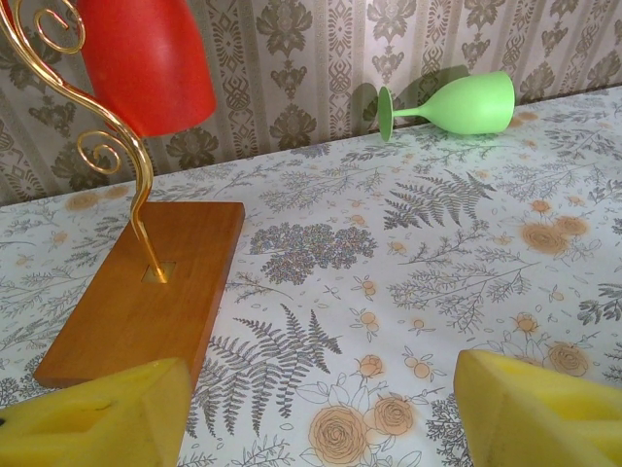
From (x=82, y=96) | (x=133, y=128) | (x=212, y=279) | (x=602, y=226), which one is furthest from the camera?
(x=602, y=226)

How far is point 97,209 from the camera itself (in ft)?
1.50

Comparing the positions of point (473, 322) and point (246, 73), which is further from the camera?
point (246, 73)

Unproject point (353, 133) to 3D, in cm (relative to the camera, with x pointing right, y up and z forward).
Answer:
(5.9, 15.3, 57.8)

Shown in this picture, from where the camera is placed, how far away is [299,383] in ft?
0.94

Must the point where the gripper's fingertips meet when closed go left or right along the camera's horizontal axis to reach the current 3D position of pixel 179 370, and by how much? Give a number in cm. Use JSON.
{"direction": "left", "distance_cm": 3.4}

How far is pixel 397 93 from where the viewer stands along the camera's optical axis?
55.9 cm

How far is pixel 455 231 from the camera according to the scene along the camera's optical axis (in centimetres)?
40.5

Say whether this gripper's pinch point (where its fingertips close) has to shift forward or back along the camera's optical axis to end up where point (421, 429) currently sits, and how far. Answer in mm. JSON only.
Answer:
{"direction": "forward", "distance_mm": 166}

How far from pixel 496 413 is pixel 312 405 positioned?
22.4 cm

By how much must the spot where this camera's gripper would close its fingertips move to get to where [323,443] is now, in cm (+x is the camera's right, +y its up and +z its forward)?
(0.4, -10.7, 16.2)

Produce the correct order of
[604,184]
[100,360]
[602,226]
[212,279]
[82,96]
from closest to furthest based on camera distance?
[82,96]
[100,360]
[212,279]
[602,226]
[604,184]

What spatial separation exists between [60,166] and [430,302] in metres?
0.47

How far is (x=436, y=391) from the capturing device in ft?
0.91

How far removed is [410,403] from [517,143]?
0.42 metres

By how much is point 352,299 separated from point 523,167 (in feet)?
1.03

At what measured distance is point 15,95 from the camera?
0.42 meters

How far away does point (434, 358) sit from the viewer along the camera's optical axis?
0.30m

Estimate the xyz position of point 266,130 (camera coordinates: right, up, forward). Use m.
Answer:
(-0.067, 0.145, 0.532)

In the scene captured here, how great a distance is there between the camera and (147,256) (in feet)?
1.10

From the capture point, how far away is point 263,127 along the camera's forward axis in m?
0.53

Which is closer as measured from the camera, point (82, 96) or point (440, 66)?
point (82, 96)

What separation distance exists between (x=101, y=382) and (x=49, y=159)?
1.649ft

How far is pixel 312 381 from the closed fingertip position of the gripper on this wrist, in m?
0.21

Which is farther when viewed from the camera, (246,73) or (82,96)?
(246,73)

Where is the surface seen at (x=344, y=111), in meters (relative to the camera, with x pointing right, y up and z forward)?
(0.044, 0.178, 0.549)

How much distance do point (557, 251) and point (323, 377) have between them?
0.27 m
